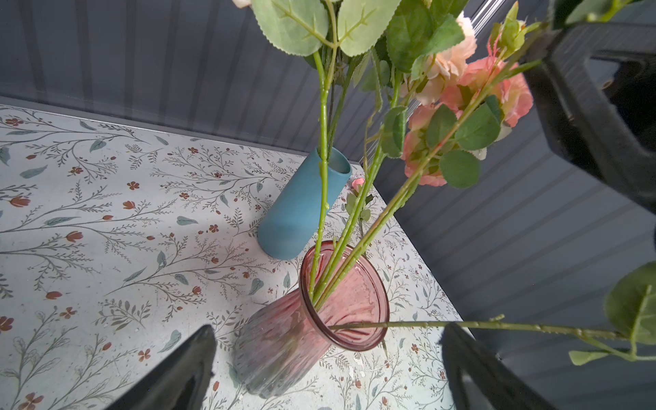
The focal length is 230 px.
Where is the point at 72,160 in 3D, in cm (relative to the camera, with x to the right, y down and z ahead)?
(-40.0, -6.5, 36.0)

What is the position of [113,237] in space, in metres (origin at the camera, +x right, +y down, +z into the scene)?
(-0.306, 0.044, 0.327)

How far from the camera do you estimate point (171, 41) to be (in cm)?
41.9

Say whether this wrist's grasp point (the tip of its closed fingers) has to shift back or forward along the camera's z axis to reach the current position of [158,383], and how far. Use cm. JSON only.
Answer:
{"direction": "back", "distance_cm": 3.1}

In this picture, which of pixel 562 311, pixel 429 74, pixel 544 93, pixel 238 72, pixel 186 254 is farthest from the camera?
pixel 562 311

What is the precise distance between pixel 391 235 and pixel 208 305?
1.797 feet

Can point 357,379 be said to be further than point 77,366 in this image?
Yes

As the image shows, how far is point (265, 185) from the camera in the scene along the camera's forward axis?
56.3 centimetres

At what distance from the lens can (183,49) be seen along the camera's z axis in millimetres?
436

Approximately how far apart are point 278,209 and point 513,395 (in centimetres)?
36.6

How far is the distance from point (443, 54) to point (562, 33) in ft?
0.30

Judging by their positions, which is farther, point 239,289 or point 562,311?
point 562,311

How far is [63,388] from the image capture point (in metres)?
0.23

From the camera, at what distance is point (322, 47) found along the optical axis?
158 millimetres

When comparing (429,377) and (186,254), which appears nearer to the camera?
(186,254)

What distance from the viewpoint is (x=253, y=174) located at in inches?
22.16

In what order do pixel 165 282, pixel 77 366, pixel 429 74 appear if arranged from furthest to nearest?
pixel 165 282 → pixel 77 366 → pixel 429 74

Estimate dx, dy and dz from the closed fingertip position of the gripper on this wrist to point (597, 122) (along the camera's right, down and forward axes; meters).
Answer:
(0.131, -0.088, 0.016)

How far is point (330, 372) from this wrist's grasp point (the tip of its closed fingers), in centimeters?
35.0

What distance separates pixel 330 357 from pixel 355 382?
0.187 feet

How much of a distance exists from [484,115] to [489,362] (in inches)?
6.93

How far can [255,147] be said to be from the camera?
630 millimetres

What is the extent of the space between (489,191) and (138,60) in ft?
2.83

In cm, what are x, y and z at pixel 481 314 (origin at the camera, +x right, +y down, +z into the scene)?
(45.2, 30.2, 67.7)

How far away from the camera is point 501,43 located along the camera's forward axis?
7.74 inches

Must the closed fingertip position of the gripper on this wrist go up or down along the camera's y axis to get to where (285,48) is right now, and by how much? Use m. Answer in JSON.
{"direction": "up", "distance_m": 0.146}

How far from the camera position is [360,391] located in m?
0.38
